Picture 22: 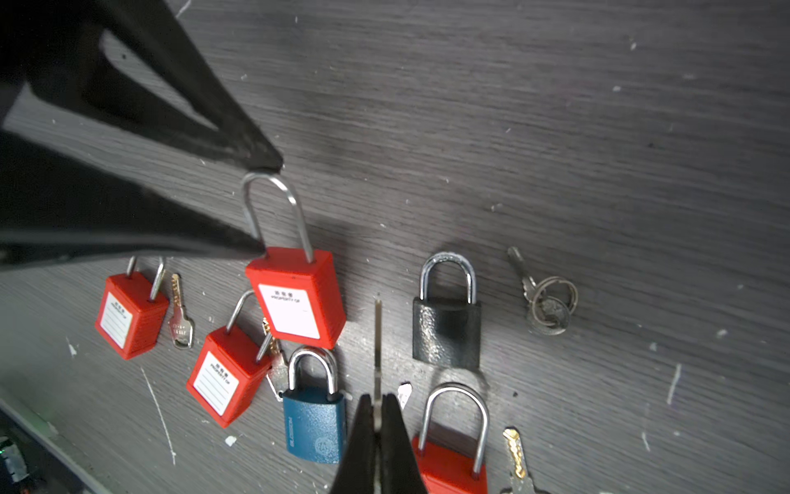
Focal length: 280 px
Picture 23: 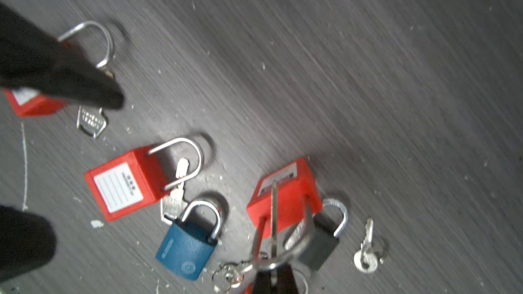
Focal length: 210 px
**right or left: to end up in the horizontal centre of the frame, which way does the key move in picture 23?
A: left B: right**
B

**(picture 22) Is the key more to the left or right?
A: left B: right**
A

